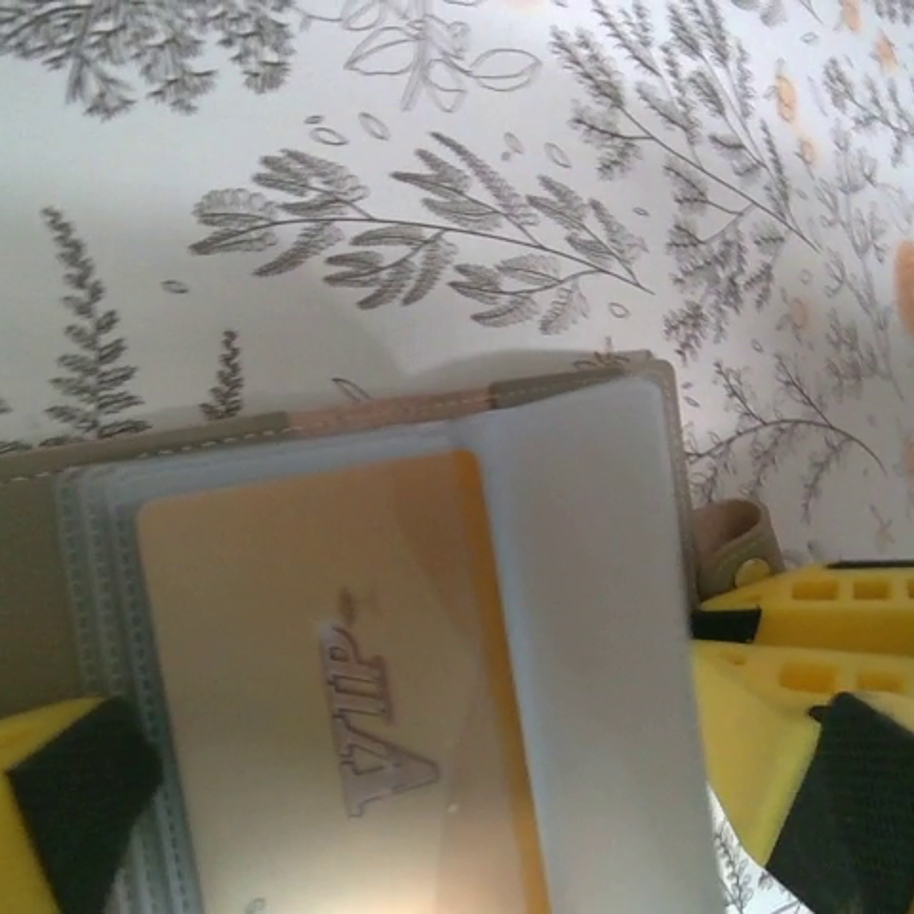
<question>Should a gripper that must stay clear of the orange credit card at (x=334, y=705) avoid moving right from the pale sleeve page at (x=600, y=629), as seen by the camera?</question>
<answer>no</answer>
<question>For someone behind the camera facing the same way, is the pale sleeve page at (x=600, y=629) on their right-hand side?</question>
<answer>yes</answer>
